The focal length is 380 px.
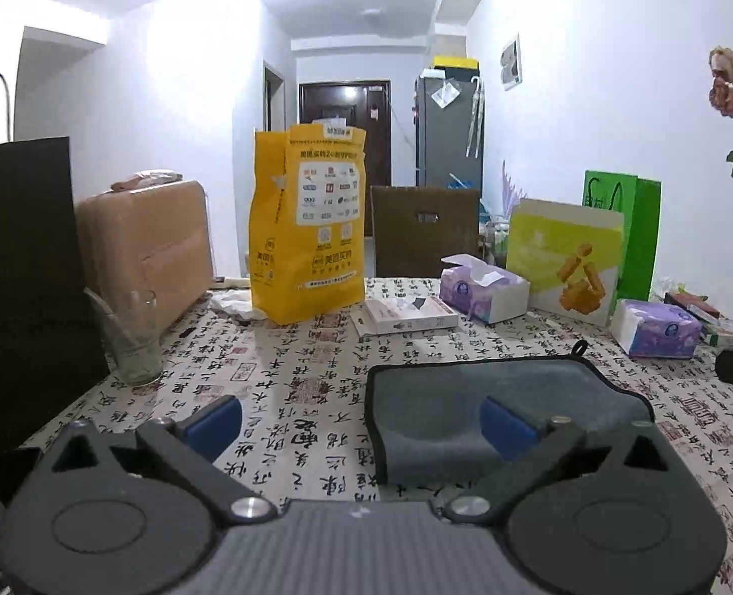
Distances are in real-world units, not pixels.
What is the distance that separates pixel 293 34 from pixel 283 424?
483.5 cm

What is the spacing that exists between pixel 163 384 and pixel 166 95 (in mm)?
3025

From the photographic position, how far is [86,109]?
240.2cm

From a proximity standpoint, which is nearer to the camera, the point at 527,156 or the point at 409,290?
the point at 409,290

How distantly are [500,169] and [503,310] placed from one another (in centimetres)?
232.3

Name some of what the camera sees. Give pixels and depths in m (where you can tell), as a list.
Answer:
- black bag (18, 283)
- yellow-green bag (563, 261): 0.593 m
- glass (131, 338)
- tan suitcase (148, 253): 0.489 m
- flat white box (404, 316): 0.574 m
- yellow bag (309, 223): 0.547 m

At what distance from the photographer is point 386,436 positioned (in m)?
0.306

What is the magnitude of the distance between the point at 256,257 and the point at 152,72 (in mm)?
3002

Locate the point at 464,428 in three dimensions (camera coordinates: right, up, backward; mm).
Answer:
(91, -120, -323)

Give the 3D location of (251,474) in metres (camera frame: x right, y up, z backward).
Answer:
(-0.101, -0.155, -0.294)

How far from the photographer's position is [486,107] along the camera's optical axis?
2.798 m

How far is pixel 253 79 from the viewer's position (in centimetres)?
290.8

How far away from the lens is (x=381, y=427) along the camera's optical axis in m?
0.327

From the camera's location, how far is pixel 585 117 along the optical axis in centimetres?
128.2

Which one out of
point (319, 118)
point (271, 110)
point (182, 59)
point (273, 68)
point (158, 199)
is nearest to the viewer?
point (158, 199)

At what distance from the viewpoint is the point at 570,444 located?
0.076m

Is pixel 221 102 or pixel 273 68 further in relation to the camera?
pixel 273 68

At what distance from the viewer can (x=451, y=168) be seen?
3095 millimetres
